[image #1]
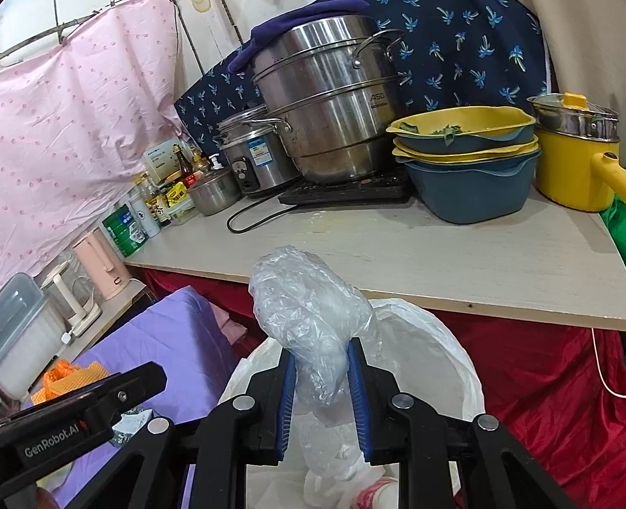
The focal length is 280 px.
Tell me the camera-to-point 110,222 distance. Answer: About 885 mm
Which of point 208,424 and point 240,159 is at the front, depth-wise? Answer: Point 208,424
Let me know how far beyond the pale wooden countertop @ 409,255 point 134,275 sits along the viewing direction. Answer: About 569 mm
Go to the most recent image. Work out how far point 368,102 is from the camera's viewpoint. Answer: About 437 mm
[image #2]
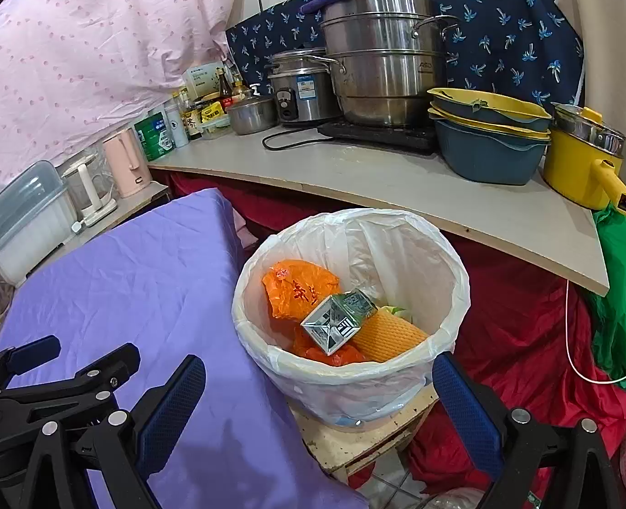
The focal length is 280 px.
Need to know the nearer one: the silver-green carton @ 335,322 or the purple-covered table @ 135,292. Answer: The silver-green carton
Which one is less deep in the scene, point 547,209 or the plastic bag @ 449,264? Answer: The plastic bag @ 449,264
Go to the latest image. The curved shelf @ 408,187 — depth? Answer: About 413 mm
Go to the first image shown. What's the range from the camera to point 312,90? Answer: About 428 mm
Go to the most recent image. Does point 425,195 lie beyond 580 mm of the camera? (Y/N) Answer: N
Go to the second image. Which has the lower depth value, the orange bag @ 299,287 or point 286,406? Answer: Point 286,406
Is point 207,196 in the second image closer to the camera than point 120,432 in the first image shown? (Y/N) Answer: N
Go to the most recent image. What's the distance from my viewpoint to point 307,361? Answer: About 219 mm
